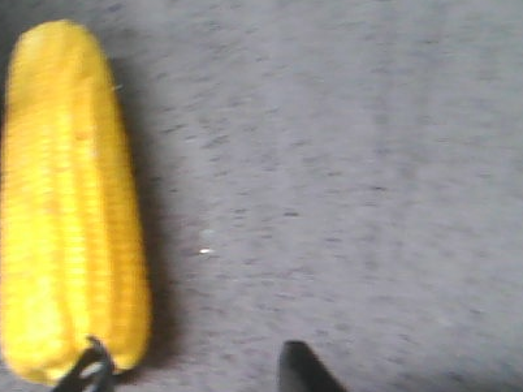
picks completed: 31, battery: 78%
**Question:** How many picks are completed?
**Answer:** 31 picks are completed.

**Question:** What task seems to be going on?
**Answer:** Possibly picking up the corn

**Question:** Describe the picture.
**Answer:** A yellow ear of corn lies on a speckled grey surface, with dark, blurry gripper tips at the bottom edge.

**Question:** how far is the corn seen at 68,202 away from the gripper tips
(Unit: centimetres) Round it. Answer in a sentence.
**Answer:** The fingertips are 12 centimeters from the corn seen at 68,202.

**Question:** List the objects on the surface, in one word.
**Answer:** Corn

